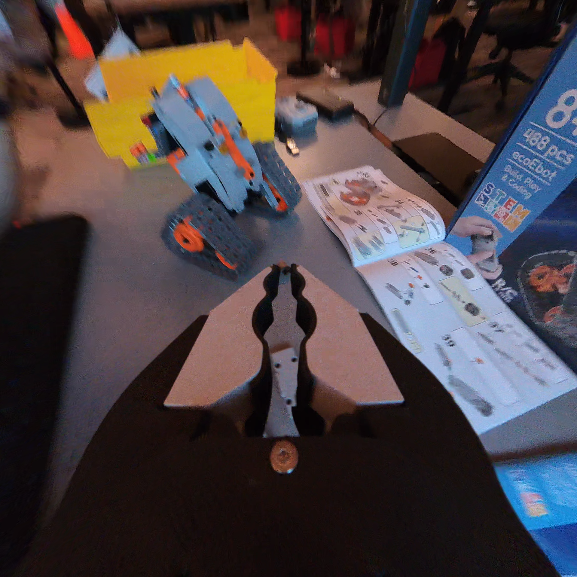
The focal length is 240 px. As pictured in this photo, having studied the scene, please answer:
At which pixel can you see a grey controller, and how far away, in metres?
(296, 117), 0.442 metres

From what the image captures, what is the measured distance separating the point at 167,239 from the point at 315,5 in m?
4.429

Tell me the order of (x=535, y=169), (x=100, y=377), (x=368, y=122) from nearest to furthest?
(x=535, y=169), (x=100, y=377), (x=368, y=122)

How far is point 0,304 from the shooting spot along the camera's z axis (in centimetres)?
24.9

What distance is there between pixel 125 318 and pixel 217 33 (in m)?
5.308

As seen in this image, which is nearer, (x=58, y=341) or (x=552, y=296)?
(x=552, y=296)

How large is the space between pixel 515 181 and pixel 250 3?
22.963 ft

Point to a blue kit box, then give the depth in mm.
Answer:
(530,156), 191 mm

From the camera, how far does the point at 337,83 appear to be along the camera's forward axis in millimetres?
2486

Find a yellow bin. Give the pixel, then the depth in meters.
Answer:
[187,71], 0.487 meters

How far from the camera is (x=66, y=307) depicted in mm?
259

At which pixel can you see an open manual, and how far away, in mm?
(406, 265), 280 mm

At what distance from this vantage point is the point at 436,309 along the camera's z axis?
9.93 inches

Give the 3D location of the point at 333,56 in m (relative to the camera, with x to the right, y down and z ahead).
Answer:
(0.541, -2.771, 2.893)

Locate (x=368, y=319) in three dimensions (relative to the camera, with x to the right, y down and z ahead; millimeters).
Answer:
(31, 12, 93)

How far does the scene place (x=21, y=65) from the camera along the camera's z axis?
217 millimetres

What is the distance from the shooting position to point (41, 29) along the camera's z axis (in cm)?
21.3

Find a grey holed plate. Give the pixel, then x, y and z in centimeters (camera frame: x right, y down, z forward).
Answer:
(284, 374), at (-0.4, 7.8, 21.9)

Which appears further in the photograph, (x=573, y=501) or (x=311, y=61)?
(x=311, y=61)

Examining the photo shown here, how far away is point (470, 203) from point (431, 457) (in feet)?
0.939

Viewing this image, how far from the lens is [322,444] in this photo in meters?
0.052

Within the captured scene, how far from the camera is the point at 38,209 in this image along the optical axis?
370 millimetres
